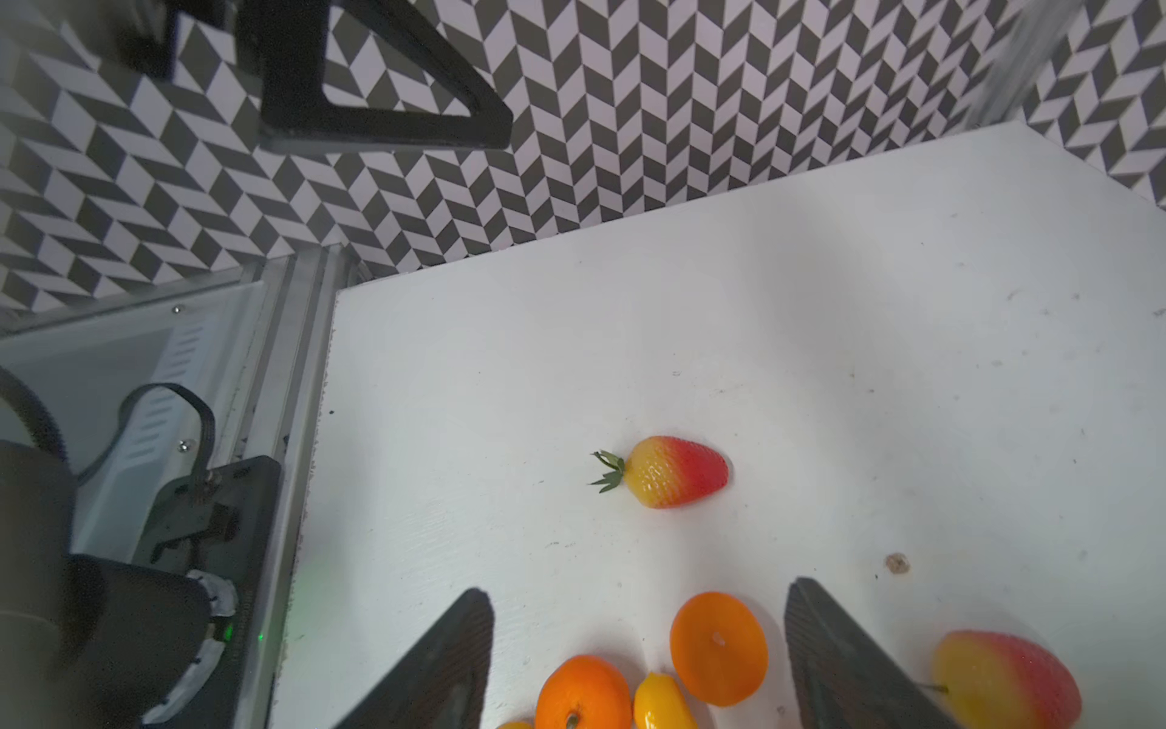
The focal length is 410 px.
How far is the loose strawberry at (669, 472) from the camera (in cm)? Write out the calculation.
True size: about 7.1 cm
Opposite edges: (608, 472), (729, 472)
Size in the image = 729 - 608 = 121 px
Depth = focal length * true size / size in the image = 410 * 7.1 / 121 = 24.1 cm
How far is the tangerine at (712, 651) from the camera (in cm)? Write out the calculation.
True size: about 4.5 cm
Opposite edges: (675, 670), (761, 627)
Size in the image = sqrt((761 - 675)^2 + (670 - 627)^2) = 96 px
Depth = focal length * true size / size in the image = 410 * 4.5 / 96 = 19.2 cm
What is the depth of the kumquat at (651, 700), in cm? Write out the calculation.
True size: about 2.3 cm
Opposite edges: (633, 700), (685, 700)
Size in the image = 685 - 633 = 52 px
Depth = focal length * true size / size in the image = 410 * 2.3 / 52 = 18.1 cm
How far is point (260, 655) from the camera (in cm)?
21.1
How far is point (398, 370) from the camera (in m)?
0.312
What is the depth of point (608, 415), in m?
0.275
